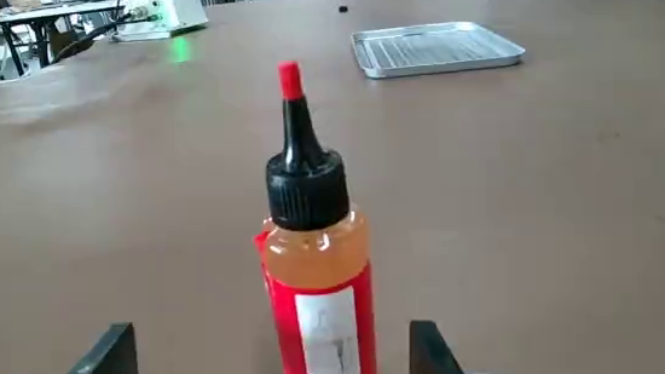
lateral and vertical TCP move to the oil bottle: Right: 1.2 centimetres, up: 3.6 centimetres.
